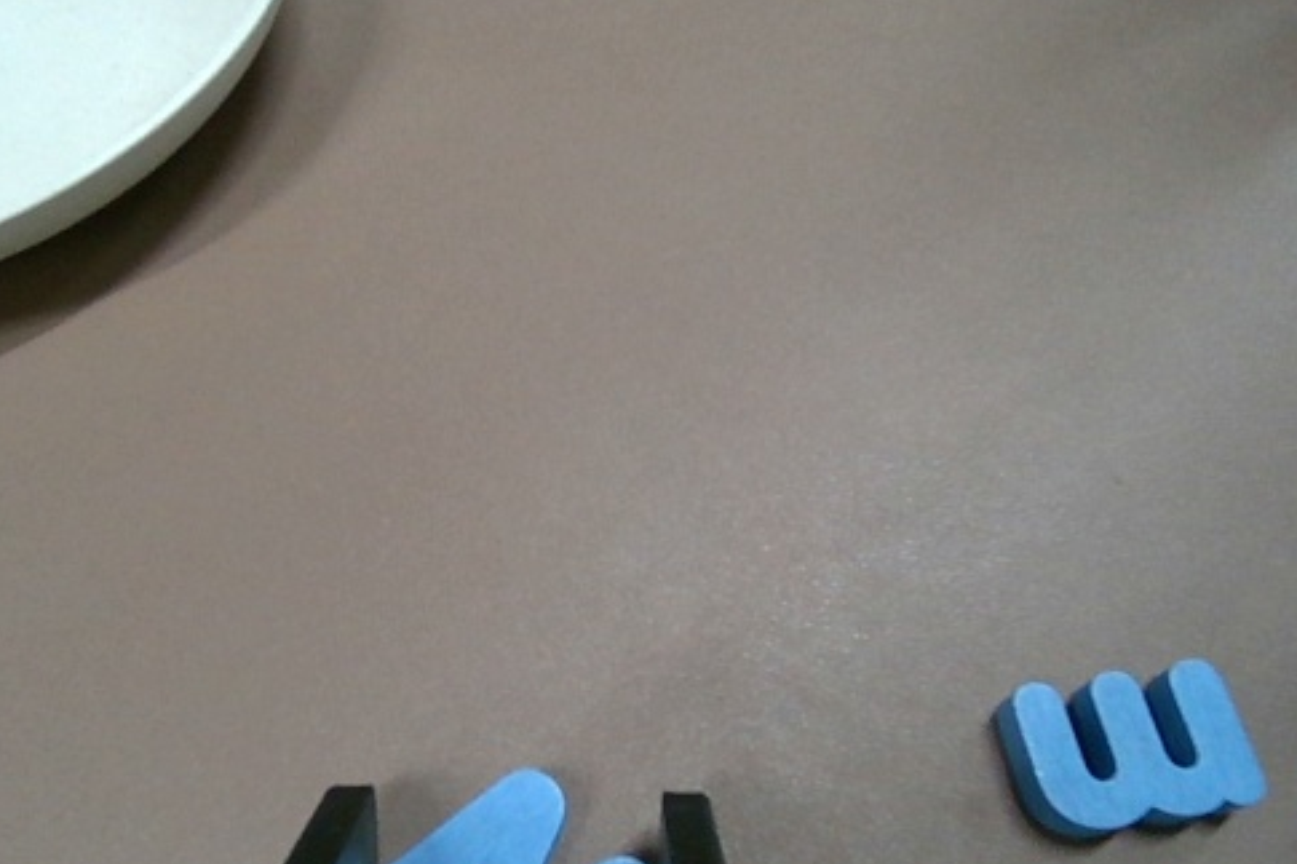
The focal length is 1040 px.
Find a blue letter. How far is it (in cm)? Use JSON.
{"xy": [1164, 755], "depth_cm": 16.3}
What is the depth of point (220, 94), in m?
0.202
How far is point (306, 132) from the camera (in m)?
0.225
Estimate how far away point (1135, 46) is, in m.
0.247
